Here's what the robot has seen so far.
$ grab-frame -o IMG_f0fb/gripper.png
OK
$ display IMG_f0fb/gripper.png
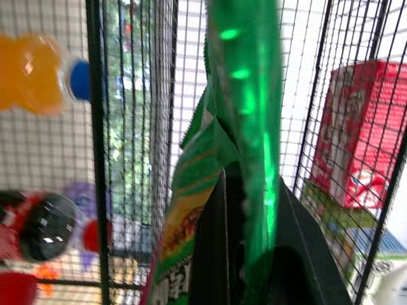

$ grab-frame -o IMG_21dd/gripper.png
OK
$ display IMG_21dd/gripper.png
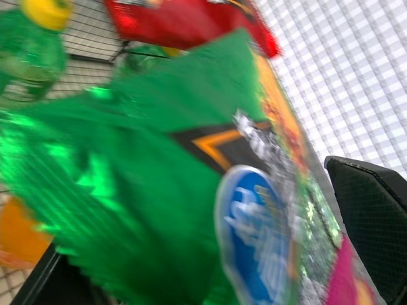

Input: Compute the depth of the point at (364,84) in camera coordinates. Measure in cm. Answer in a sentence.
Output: Its depth is about 49.3 cm.
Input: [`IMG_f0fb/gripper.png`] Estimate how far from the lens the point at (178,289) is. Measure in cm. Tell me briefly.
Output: Estimated at 8.9 cm.
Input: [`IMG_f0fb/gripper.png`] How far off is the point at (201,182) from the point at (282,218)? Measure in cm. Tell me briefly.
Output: Somewhere around 5.7 cm.
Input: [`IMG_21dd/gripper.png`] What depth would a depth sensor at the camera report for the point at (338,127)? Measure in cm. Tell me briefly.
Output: Roughly 54.9 cm from the viewpoint.
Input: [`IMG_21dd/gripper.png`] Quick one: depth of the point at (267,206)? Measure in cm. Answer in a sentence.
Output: The depth is 9.6 cm.
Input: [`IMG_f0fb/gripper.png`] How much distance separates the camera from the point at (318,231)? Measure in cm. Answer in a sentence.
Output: It's roughly 6.6 cm from the lens.
